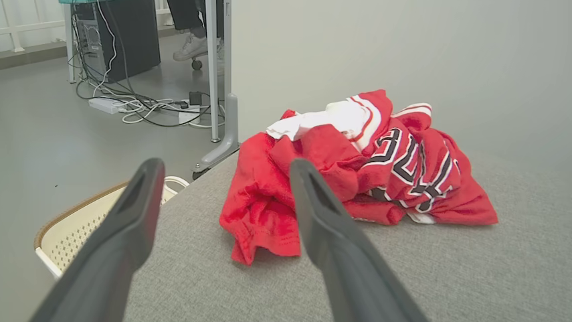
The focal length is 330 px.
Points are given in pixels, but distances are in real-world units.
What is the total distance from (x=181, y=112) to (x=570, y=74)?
1.282 metres

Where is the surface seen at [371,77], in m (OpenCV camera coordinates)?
(0.200, -0.195, 0.797)

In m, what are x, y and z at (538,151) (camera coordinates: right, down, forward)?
(0.496, -0.019, 0.705)

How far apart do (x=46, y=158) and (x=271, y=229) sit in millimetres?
1202

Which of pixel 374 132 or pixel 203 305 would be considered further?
pixel 374 132

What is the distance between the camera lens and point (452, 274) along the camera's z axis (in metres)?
0.271

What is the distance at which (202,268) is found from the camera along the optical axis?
0.267 meters

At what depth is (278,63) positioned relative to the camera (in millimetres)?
895

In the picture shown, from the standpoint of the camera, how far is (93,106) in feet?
4.973

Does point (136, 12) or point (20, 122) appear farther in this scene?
point (136, 12)

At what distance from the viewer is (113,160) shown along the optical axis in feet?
3.636

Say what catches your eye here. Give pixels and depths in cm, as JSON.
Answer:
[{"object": "garment", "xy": [358, 169], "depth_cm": 29.1}]

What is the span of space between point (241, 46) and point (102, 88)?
3.819 feet

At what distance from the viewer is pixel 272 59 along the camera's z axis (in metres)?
0.900

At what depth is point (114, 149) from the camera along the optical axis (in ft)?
3.853

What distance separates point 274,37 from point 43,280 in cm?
81.8

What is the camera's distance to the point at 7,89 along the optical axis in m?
1.728

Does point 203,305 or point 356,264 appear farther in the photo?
point 203,305
